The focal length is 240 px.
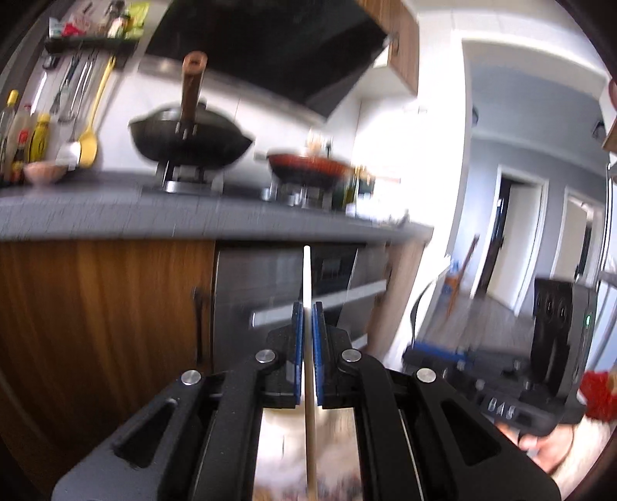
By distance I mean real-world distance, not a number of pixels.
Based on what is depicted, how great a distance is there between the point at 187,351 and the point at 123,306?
0.145 meters

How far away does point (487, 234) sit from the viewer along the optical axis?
2.713m

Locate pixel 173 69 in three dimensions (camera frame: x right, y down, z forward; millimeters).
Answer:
(-450, -624, 531)

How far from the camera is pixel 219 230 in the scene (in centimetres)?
31.3

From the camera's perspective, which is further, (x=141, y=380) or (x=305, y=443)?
(x=141, y=380)

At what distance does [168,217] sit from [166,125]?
0.271 meters

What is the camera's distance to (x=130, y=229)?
0.225 metres

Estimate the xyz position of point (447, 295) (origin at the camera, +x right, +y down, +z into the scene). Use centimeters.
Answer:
(191.9, 58.2, 276.3)

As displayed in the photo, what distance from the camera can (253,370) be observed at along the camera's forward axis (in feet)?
0.236

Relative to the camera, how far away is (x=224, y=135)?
18.11 inches

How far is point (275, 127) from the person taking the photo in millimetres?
953

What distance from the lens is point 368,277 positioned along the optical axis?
2.379ft

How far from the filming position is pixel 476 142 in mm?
2681

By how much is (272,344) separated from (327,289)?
1.647 feet

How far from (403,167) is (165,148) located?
1.112 m

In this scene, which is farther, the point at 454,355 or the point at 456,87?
the point at 456,87

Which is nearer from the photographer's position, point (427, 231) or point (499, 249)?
point (427, 231)

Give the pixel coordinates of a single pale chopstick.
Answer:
(307, 278)
